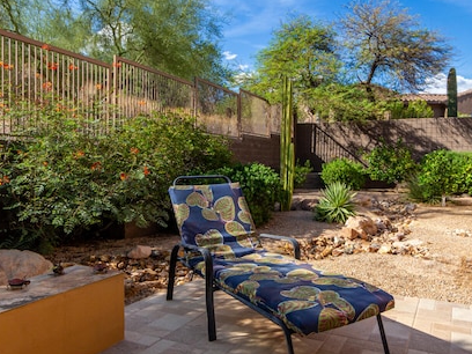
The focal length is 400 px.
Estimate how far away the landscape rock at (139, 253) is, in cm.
487.9
